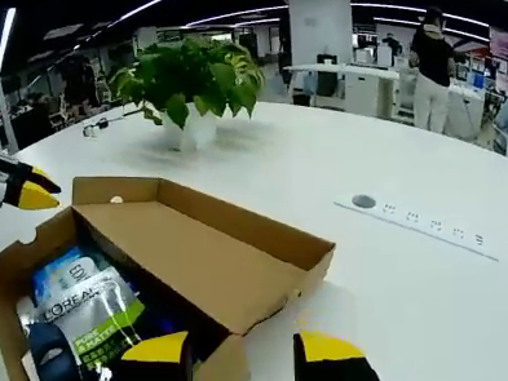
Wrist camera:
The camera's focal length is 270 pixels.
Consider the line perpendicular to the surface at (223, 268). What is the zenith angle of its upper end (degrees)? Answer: 29
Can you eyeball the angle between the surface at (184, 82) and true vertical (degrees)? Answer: 3
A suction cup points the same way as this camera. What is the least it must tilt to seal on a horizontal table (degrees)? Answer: 60
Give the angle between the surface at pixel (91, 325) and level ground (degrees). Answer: 2
